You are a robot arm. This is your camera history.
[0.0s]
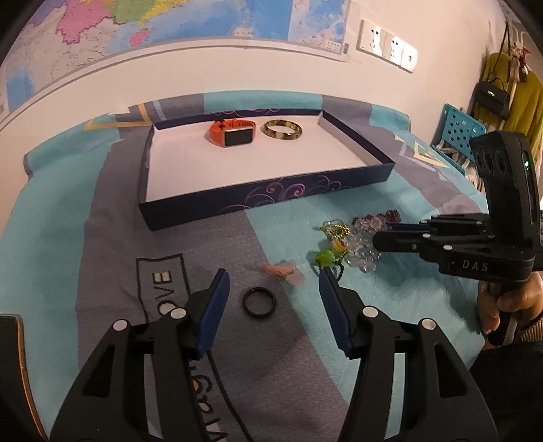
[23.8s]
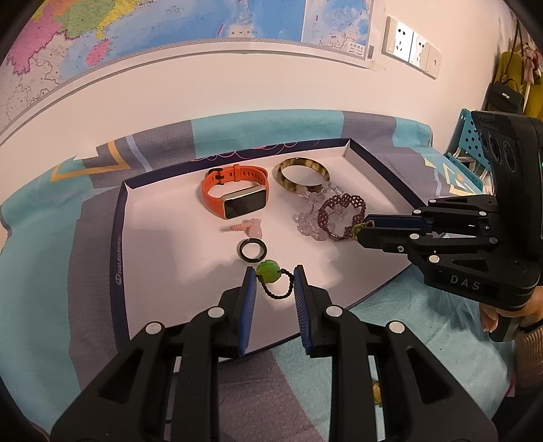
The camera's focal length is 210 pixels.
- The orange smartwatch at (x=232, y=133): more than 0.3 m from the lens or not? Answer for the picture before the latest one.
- nope
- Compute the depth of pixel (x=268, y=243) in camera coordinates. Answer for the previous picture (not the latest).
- about 0.169 m
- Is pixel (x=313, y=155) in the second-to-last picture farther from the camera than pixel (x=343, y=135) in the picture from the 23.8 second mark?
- nope
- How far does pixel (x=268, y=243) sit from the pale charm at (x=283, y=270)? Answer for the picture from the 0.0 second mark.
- about 0.027 m
